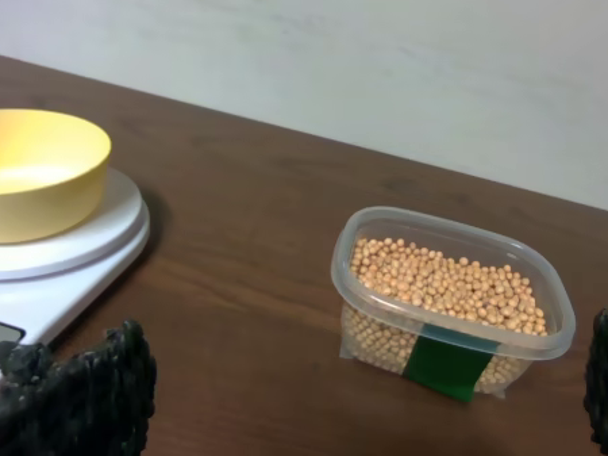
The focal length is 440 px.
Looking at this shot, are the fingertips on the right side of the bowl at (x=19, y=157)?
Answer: Yes.
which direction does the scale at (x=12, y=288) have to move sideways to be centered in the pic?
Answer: Right.
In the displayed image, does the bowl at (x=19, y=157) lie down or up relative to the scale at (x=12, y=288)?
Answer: Up.
